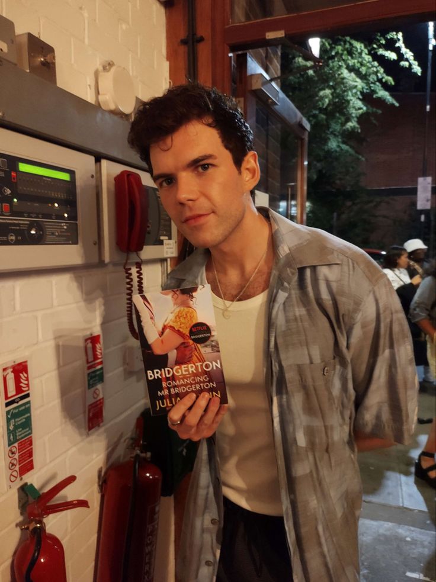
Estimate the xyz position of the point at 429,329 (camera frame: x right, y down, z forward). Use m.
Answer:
(1.66, 0.30, 3.29)

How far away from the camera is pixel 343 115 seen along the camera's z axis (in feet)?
26.7

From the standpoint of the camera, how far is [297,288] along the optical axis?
1.14 metres

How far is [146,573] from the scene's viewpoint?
151 cm

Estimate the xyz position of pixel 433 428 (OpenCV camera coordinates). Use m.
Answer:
(1.54, 0.99, 3.01)

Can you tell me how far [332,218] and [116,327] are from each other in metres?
8.79

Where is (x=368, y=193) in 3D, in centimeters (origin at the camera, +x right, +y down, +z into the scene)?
(358, -231, 1003)

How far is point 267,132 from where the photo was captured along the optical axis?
8.94ft

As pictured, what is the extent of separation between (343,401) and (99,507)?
962mm

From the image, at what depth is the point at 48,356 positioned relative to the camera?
4.03 ft

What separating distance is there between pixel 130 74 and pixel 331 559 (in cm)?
172

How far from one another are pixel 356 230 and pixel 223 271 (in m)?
9.23

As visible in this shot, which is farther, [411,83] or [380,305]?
[411,83]

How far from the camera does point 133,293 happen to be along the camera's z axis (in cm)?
162

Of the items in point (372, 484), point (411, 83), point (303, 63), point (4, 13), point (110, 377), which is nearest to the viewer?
point (4, 13)

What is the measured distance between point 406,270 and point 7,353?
14.7 ft

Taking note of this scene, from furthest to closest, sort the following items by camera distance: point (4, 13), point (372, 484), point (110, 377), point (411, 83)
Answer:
point (411, 83) > point (372, 484) > point (110, 377) > point (4, 13)

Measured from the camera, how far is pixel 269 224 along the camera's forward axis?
132 centimetres

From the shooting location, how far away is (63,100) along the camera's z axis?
45.1 inches

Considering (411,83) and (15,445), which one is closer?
(15,445)

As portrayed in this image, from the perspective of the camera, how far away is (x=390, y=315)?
1075 mm

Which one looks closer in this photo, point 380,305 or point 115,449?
point 380,305

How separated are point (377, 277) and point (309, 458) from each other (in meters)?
0.51
